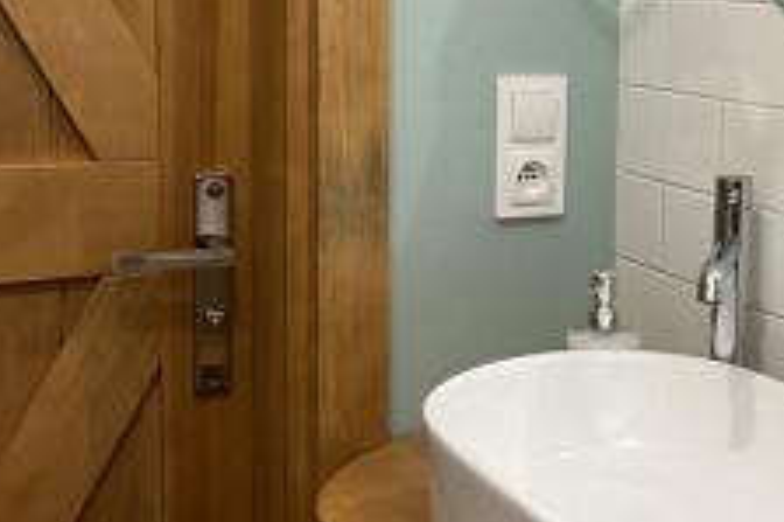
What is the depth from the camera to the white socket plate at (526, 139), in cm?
146.3
